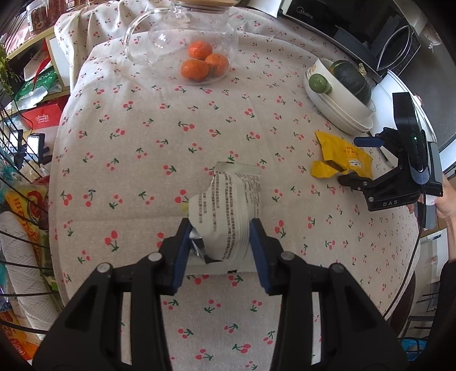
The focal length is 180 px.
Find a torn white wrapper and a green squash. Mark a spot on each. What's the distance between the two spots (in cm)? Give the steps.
Torn white wrapper: pixel (221, 213), depth ≈ 11.8 cm
Green squash: pixel (344, 71), depth ≈ 20.8 cm
Difference across the image ≈ 30.9 cm
Depth difference = 20.8 - 11.8 = 9.0 cm
Distance = √(difference across the image² + depth difference²) = √(30.9² + 9.0²) = 32.2 cm
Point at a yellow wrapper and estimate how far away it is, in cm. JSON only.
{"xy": [342, 157], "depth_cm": 21.0}
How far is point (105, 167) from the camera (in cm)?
14.3
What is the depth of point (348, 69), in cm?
20.3
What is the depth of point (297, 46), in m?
0.29
